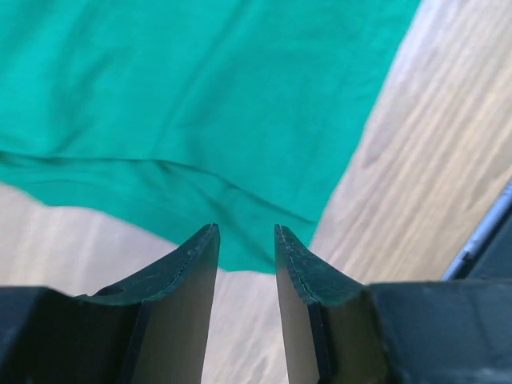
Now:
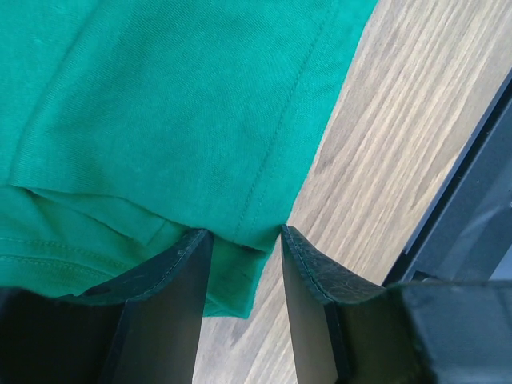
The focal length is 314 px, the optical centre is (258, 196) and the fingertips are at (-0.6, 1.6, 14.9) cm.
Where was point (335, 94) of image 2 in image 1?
[371, 102]
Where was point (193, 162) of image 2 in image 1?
[261, 150]
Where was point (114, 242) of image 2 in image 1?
[207, 203]
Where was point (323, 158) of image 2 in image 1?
[369, 155]
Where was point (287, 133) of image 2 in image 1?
[331, 131]
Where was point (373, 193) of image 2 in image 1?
[421, 190]
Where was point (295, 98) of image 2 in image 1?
[337, 105]
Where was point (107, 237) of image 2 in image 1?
[203, 199]
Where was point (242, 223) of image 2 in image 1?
[295, 197]
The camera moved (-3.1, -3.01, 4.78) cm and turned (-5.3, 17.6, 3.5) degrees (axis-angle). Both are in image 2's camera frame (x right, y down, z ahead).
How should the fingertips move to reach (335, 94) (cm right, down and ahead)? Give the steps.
Same point in image 1: (371, 102)
Lens distortion: small
Without the rotation = (371, 102) rotated by (5.3, -17.6, -3.5) degrees = (265, 72)
Shift in x = 265 - 335 = -70 px
Pixels from centre = 265 - 258 = 7 px
Depth = (focal length * move right - pixels from centre * move ahead) / shift = (314 * (-3.1) - 7 * 4.78) / (-70) = (-973.4 - 33.46) / (-70) = -1006.86 / (-70) = 14.4 cm
Right of the camera = (x - centre x) * depth / focal length = (335 - 258) * 14.4 / 314 = 3.5 cm
Down from the camera = (y - centre y) * depth / focal length = (94 - 196) * 14.4 / 314 = -4.7 cm
Offset = (right, down, depth) - fingertips = (3.5, -4.7, 14.4) - (-0.6, 1.6, 14.9) = (4.1, -6.3, -0.5) cm
Between the fingers? no
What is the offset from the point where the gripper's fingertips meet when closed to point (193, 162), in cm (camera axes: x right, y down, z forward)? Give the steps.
Same point in image 1: (261, 150)
Lens distortion: small
Without the rotation = (261, 150) rotated by (5.3, -17.6, -3.5) degrees = (157, 120)
Shift in y = 120 - 162 = -42 px
Pixels from centre = 120 - 196 = -76 px
Depth = (focal length * move down - pixels from centre * move ahead) / shift = (314 * (-3.01) - (-76) * 4.78) / (-42) = (-945.14 - (-363.28)) / (-42) = -581.86 / (-42) = 13.9 cm
Right of the camera = (x - centre x) * depth / focal length = (193 - 258) * 13.9 / 314 = -2.9 cm
Down from the camera = (y - centre y) * depth / focal length = (162 - 196) * 13.9 / 314 = -1.5 cm
Offset = (right, down, depth) - fingertips = (-2.9, -1.5, 13.9) - (-0.6, 1.6, 14.9) = (-2.3, -3.1, -1.0) cm
Between the fingers? no
